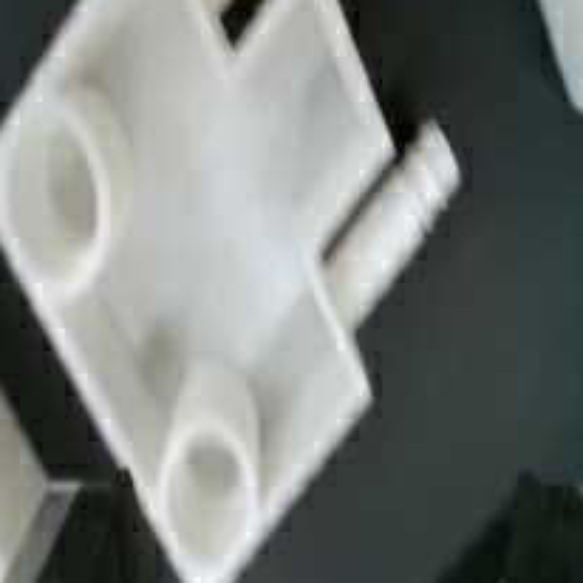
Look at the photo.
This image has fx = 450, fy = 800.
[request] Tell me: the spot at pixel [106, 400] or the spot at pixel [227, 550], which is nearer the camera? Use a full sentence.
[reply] For the spot at pixel [106, 400] versus the spot at pixel [227, 550], closer to the camera is the spot at pixel [106, 400].
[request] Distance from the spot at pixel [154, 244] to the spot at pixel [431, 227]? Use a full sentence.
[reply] In the real scene, the spot at pixel [431, 227] and the spot at pixel [154, 244] are separated by 9.6 cm, point to point.
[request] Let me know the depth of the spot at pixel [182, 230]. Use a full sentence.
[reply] As far as I can tell, the spot at pixel [182, 230] is 15.2 cm from the camera.
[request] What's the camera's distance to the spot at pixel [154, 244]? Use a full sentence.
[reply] The z-distance from the camera to the spot at pixel [154, 244] is 15.2 cm.
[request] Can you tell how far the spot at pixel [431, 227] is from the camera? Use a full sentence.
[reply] From where the picture was taken, the spot at pixel [431, 227] is about 15.8 cm away.
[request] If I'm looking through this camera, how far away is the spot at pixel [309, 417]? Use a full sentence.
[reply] The camera sees the spot at pixel [309, 417] at a depth of 16.2 cm.
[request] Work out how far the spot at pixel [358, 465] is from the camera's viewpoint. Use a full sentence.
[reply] In this image, the depth of the spot at pixel [358, 465] is roughly 17.2 cm.
